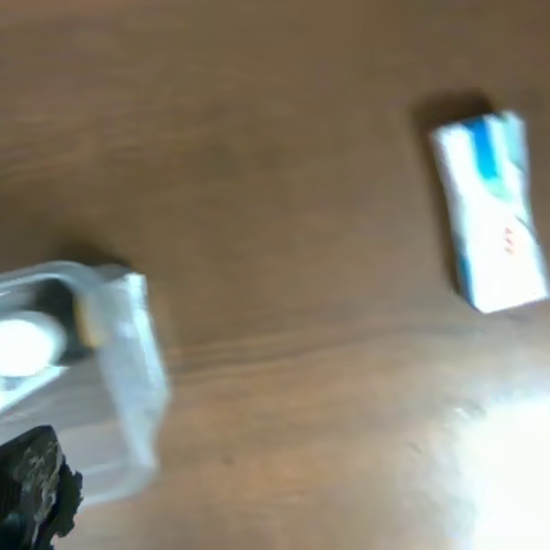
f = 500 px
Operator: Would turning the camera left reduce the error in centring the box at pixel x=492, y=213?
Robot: no
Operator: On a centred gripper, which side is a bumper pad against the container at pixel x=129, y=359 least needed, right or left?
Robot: right
